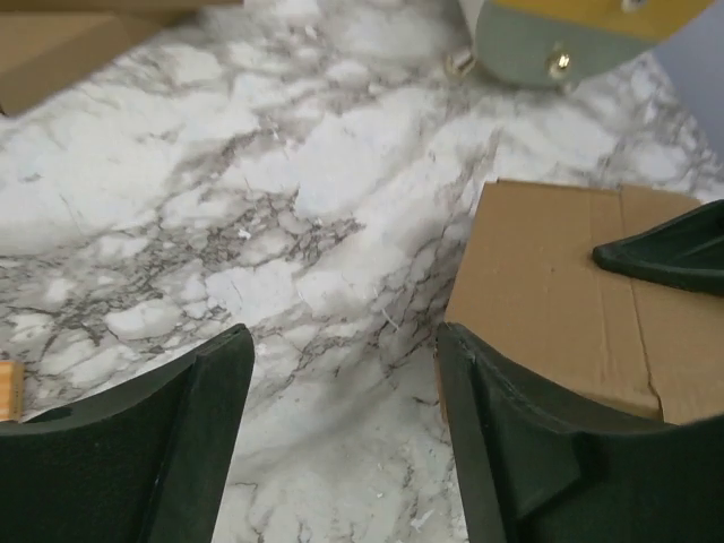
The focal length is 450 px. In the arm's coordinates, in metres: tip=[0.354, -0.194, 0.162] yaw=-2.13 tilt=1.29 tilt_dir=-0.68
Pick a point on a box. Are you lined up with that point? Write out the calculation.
Box: at (11, 370)
Going straight down, the gripper lands at: (263, 391)
Error right in the image ≈ -0.127 m
Error up in the image ≈ 0.002 m
Image right, in the arm's axes = (cos(yaw), sin(yaw)) = (cos(-2.13), sin(-2.13)) = (-0.531, -0.848)
Image up, in the arm's axes = (-sin(yaw), cos(yaw)) = (0.848, -0.531)
Move = error right × image right + error up × image up = -0.127 × (-0.531, -0.848) + 0.002 × (0.848, -0.531) = (0.069, 0.107) m
New position = tip + move = (0.354, -0.194) + (0.069, 0.107) = (0.423, -0.087) m
Length of the move = √(0.069² + 0.107²) = 0.127 m
Lined up (within 0.02 m)? 0.127 ≥ 0.02, so no
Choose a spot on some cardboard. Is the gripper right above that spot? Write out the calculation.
Cardboard: at (637, 345)
Going straight down, the gripper lands at: (263, 391)
Error right in the image ≈ 0.142 m
Error up in the image ≈ 0.006 m
Image right, in the arm's axes = (cos(yaw), sin(yaw)) = (cos(-2.13), sin(-2.13)) = (-0.531, -0.848)
Image up, in the arm's axes = (-sin(yaw), cos(yaw)) = (0.848, -0.531)
Move = error right × image right + error up × image up = 0.142 × (-0.531, -0.848) + 0.006 × (0.848, -0.531) = (-0.070, -0.124) m
New position = tip + move = (0.354, -0.194) + (-0.070, -0.124) = (0.284, -0.318) m
Length of the move = √((-0.070)² + (-0.124)²) = 0.142 m
Lined up (within 0.02 m)? 0.142 ≥ 0.02, so no
